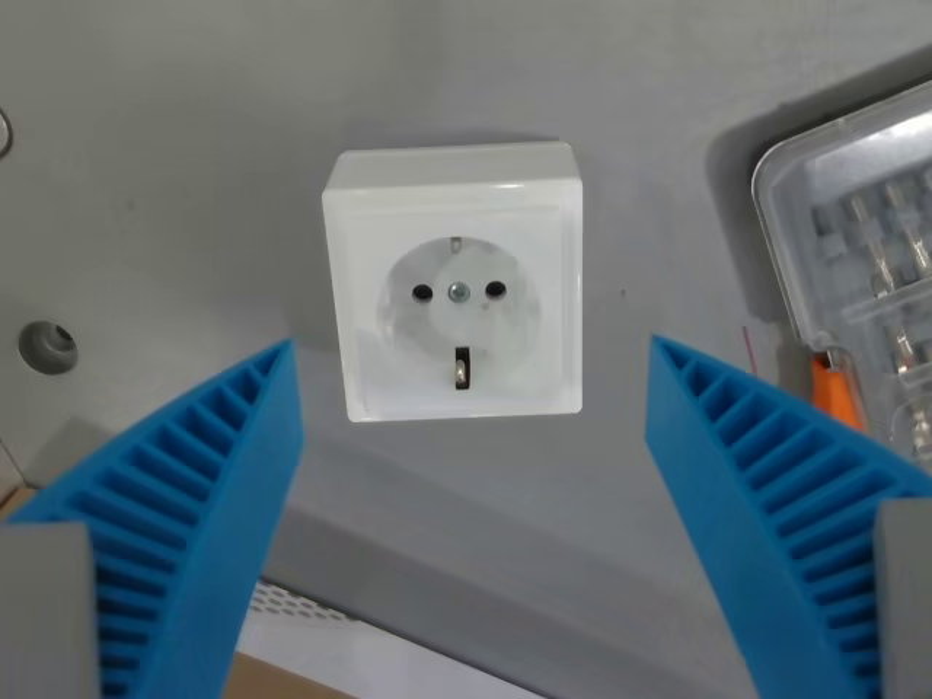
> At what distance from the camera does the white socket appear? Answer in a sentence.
The camera sees the white socket at a depth of 221mm.
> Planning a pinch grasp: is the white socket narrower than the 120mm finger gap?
yes
